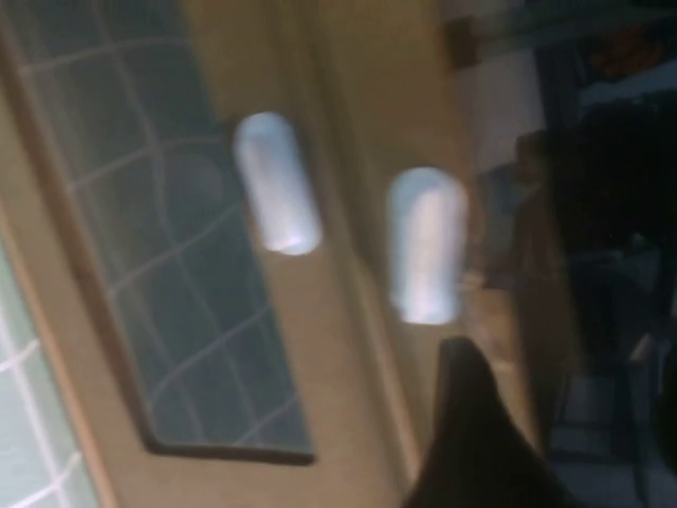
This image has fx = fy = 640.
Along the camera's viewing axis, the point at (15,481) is 9 inches out.
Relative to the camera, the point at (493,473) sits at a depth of 3 inches.
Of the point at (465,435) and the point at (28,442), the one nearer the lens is the point at (465,435).
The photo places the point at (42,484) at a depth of 9 inches.
